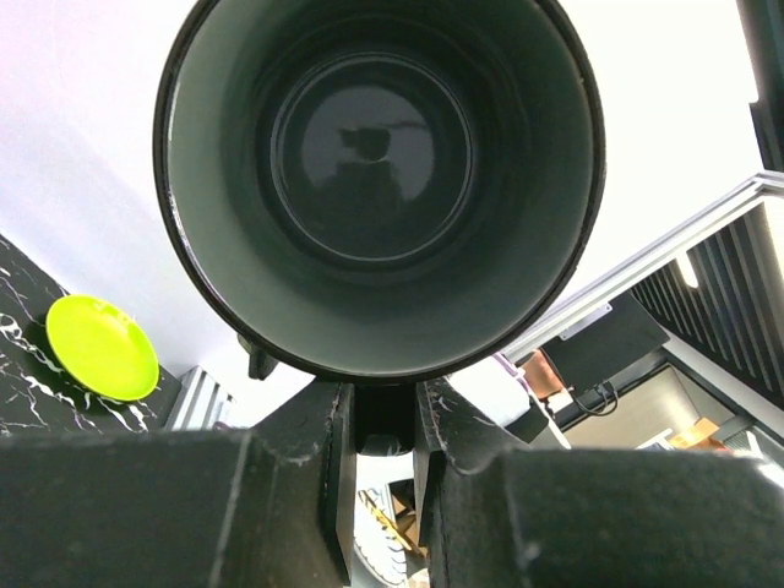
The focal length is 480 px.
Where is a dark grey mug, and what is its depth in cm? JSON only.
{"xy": [380, 168], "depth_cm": 13.9}
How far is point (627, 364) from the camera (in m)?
0.92
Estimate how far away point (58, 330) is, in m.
0.53
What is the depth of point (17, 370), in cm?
47.3
